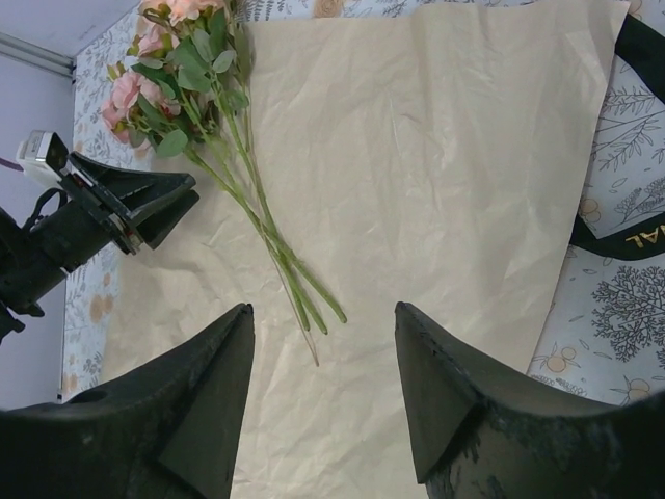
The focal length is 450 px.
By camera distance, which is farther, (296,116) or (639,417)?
(296,116)

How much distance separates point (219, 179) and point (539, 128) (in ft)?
1.13

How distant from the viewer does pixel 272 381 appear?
1.480 feet

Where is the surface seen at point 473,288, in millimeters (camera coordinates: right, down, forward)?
(103, 29, 330)

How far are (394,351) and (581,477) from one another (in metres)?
0.33

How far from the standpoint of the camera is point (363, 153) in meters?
0.40

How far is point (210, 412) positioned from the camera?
3.69 inches

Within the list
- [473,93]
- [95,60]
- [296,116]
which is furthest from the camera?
[95,60]

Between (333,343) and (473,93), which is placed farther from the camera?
(333,343)

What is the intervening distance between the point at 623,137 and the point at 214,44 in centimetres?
42.4

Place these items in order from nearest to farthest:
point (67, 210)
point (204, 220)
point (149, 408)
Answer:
1. point (149, 408)
2. point (67, 210)
3. point (204, 220)

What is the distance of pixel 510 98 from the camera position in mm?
307

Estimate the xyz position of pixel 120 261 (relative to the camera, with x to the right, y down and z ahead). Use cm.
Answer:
(-32.0, 1.8, 66.8)

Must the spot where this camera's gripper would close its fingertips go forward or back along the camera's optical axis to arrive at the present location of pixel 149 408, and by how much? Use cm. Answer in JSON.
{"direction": "back", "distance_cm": 8.5}

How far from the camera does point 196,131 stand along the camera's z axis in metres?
0.54

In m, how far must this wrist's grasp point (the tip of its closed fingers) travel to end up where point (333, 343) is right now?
0.27

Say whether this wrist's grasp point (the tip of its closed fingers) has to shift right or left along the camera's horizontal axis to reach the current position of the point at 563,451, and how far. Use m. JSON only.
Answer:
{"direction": "right", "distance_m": 0.028}

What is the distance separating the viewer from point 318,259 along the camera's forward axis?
426mm

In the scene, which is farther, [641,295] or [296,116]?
[296,116]

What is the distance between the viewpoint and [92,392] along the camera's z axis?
7.7cm

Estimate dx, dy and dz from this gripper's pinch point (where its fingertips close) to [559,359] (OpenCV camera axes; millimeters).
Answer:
(154, 53, 149)

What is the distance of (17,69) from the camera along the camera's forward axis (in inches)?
33.07

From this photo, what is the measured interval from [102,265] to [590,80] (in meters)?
0.69

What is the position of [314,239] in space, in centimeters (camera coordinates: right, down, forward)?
(-1.8, -0.9, 43.1)

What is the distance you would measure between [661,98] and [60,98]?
1001 millimetres

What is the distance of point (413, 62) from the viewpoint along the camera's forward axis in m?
0.38

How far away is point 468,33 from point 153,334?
485 mm
